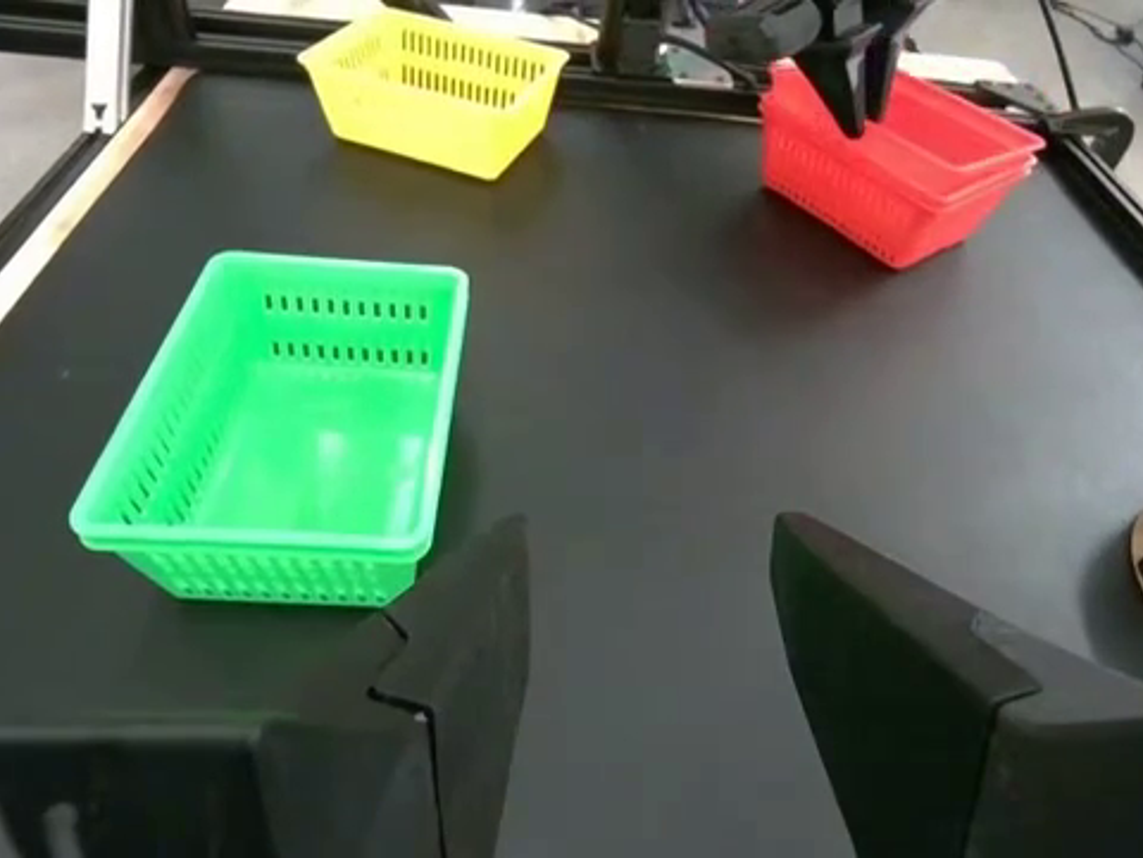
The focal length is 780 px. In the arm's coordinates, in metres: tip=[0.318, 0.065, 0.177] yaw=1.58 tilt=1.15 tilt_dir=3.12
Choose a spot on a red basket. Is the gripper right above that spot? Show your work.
Red basket: at (903, 187)
Spot straight below the gripper: below the image
Offset right in the image ~ 0.177 m
Offset up in the image ~ 0.365 m
Image right, in the arm's axes = (cos(yaw), sin(yaw)) = (cos(1.58), sin(1.58)) = (-0.009, 1.000)
Image up, in the arm's axes = (-sin(yaw), cos(yaw)) = (-1.000, -0.009)
Move = offset right * image right + offset up * image up = 0.177 * (-0.009, 1.000) + 0.365 * (-1.000, -0.009) = (-0.367, 0.174) m
Target = tip + move = (0.318, 0.065) + (-0.367, 0.174) = (-0.049, 0.239) m
Length of the move = sqrt((-0.367)**2 + 0.174**2) = 0.406 m
Lined up (within 0.02 m)? 0.406 >= 0.02, so no
